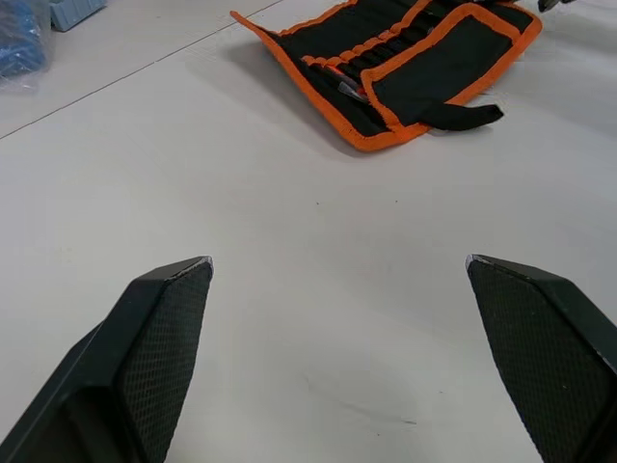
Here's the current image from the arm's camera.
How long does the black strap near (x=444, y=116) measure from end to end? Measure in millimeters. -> My estimate is 53 millimeters.
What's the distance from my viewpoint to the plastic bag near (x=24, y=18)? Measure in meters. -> Close to 0.29 meters.
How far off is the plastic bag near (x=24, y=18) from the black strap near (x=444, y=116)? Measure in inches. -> Estimated: 13 inches.
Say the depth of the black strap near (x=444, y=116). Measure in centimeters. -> The camera is 26 centimeters from the black strap near (x=444, y=116).
